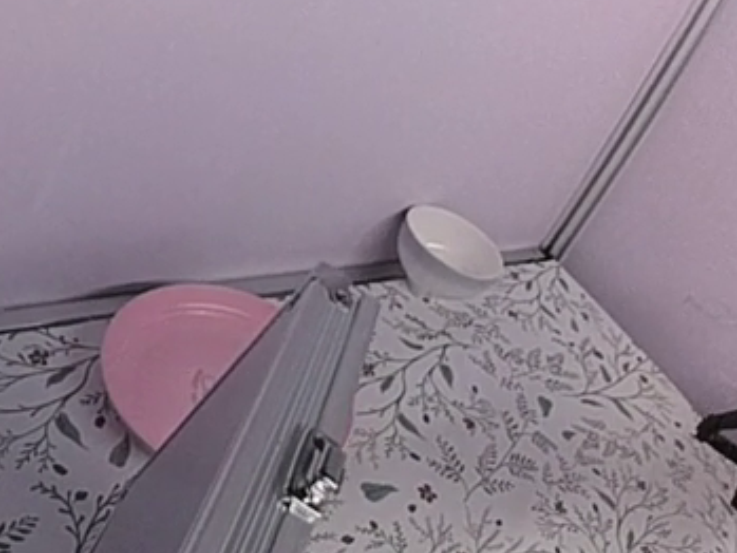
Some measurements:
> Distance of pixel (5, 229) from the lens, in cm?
46.9 centimetres
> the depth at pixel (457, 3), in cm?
59.9 centimetres
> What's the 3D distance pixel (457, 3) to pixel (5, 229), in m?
0.415 metres
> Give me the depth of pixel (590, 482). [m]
0.656 metres
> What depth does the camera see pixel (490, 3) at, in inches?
24.6 inches
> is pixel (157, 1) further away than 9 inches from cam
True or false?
true
